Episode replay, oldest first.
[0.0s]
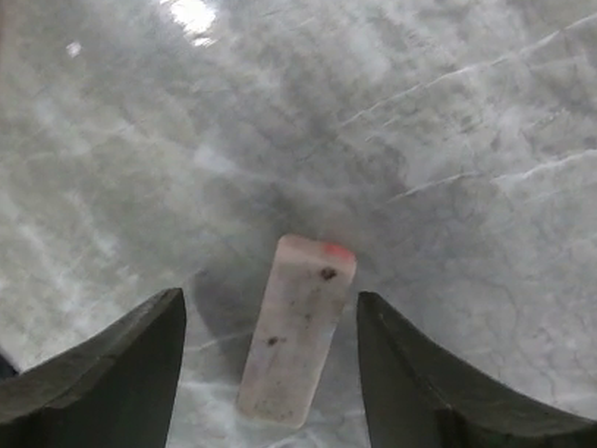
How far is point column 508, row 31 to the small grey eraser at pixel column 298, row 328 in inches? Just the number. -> 3.4
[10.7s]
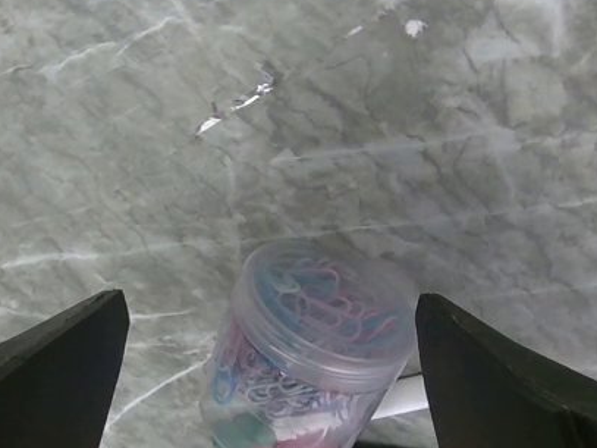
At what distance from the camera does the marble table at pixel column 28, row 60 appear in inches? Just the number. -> 7.1
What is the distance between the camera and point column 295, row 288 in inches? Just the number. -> 7.1
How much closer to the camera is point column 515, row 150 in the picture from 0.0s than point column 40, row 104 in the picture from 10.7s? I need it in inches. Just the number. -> 2.0
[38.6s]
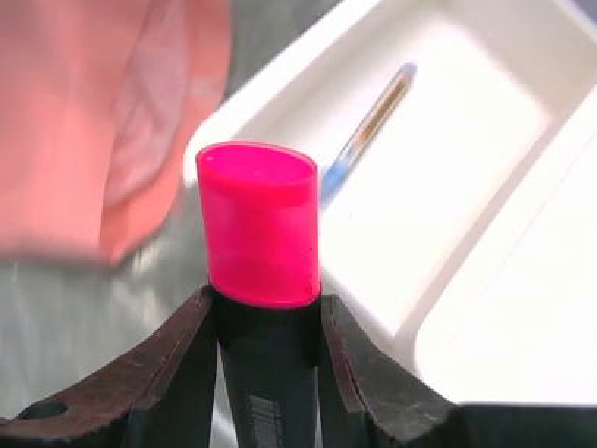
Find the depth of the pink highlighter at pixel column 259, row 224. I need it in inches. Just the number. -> 4.6
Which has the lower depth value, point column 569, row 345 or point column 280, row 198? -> point column 280, row 198
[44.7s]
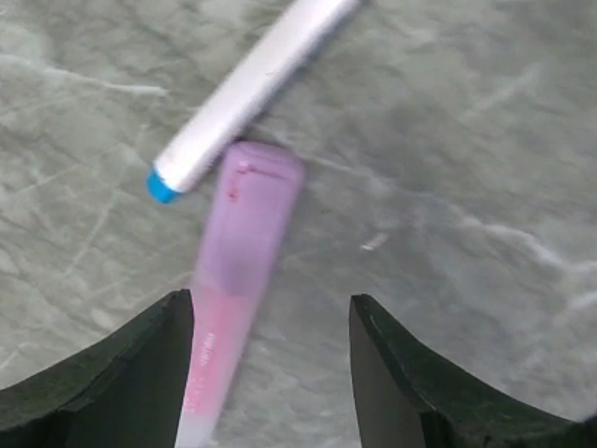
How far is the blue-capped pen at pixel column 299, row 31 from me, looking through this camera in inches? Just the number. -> 6.0
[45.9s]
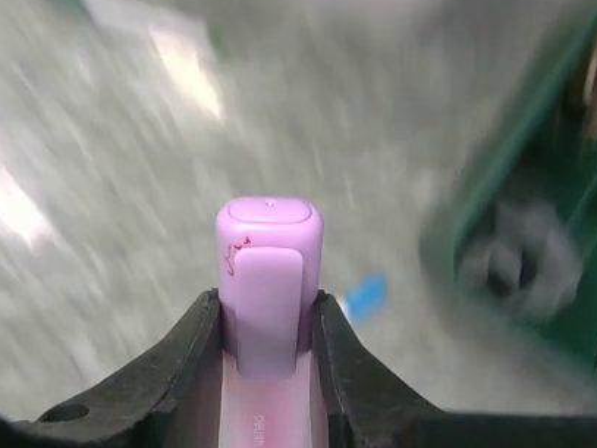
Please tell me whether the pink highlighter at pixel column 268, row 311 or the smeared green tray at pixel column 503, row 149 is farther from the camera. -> smeared green tray
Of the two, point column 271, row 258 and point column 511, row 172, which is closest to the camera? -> point column 271, row 258
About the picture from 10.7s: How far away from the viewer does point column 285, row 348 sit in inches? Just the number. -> 6.6
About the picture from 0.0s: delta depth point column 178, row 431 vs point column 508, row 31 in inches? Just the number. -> 2.1
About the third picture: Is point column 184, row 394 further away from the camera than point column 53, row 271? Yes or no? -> No
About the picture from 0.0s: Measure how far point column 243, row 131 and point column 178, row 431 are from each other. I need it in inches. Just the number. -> 4.0
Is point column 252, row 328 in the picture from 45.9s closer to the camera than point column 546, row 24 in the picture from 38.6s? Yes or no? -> Yes
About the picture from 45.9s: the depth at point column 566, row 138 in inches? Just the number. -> 14.0
